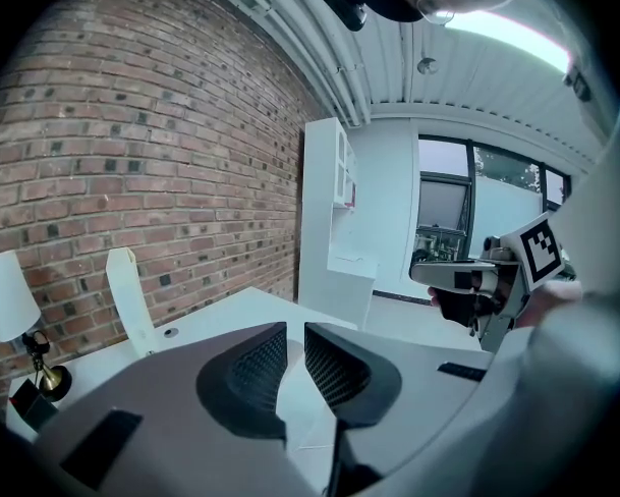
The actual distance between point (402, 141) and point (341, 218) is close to 1.5 metres.
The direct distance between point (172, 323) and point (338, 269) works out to 1.1 metres.
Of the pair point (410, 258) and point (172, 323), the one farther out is point (410, 258).
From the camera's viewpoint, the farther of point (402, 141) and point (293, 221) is point (402, 141).
